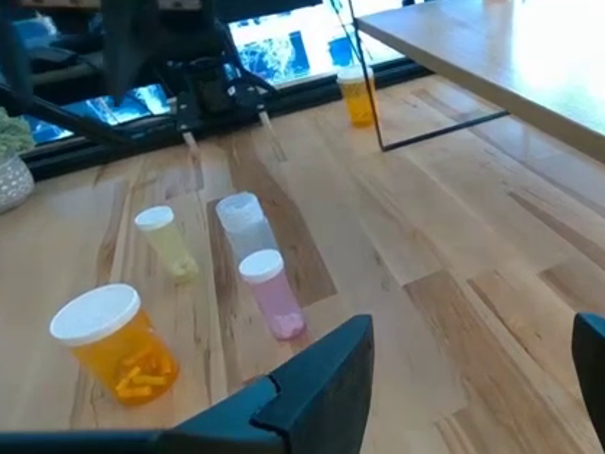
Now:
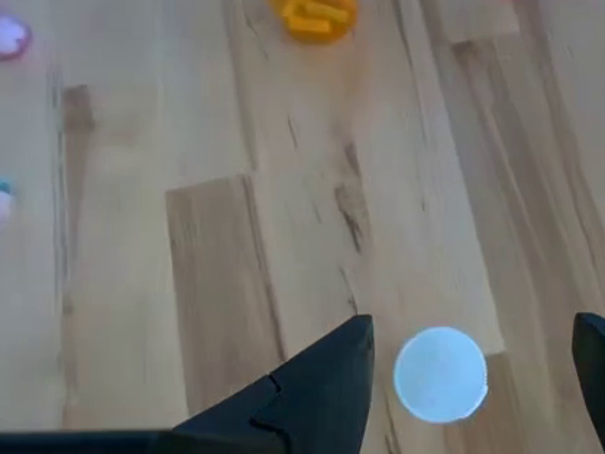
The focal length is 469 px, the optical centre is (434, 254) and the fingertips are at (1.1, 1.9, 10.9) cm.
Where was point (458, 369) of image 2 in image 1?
out of view
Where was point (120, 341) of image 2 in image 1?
out of view
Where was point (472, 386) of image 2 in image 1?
out of view
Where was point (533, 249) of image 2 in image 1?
out of view
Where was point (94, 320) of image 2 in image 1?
out of view
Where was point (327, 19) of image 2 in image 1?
[148, 385]
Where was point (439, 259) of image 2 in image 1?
out of view
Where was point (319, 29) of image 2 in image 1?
[141, 394]
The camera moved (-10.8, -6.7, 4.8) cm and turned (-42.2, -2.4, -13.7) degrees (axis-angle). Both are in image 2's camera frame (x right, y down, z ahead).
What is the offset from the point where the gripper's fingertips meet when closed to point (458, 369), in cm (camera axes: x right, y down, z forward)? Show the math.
Match in image 1: out of view, so can't triangulate
Depth ≈ 13.6 cm
Right of the camera = (x − centre x) × depth ÷ focal length = (458 − 434) × 13.6 ÷ 469 = 0.7 cm
Down from the camera = (y − centre y) × depth ÷ focal length = (369 − 254) × 13.6 ÷ 469 = 3.3 cm
Offset = (right, down, depth) − fingertips = (0.7, 3.3, 13.6) − (1.1, 1.9, 10.9) = (-0.4, 1.4, 2.7) cm
Would the fingertips close on that exact spot? no
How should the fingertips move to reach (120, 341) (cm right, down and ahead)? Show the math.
Match in image 1: out of view, so can't triangulate
Depth ≈ 19.6 cm
Right of the camera ≈ -13.3 cm
Down from the camera ≈ 3.7 cm
Offset = (right, down, depth) − fingertips = (-13.3, 3.7, 19.6) − (1.1, 1.9, 10.9) = (-14.4, 1.8, 8.7) cm
Would the fingertips close on that exact spot? no
